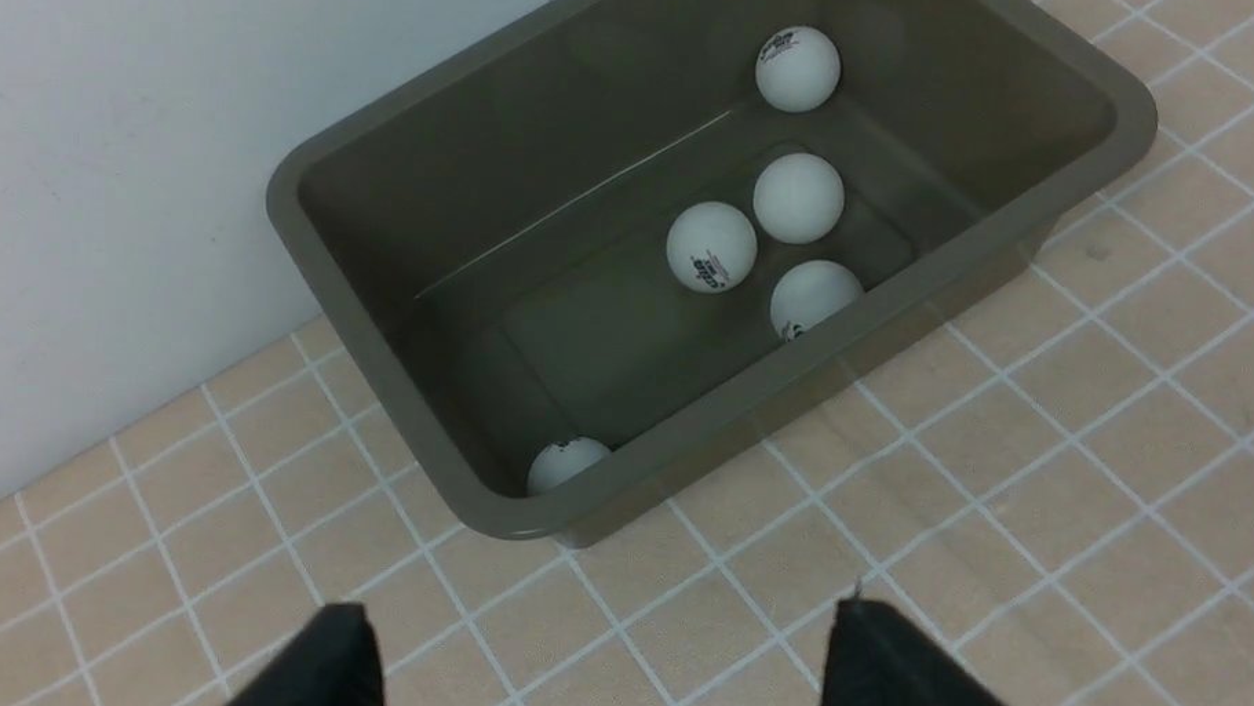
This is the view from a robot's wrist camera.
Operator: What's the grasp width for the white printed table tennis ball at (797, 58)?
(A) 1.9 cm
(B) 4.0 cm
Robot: B
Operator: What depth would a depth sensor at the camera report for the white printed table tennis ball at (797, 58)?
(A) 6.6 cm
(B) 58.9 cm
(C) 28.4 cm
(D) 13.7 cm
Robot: B
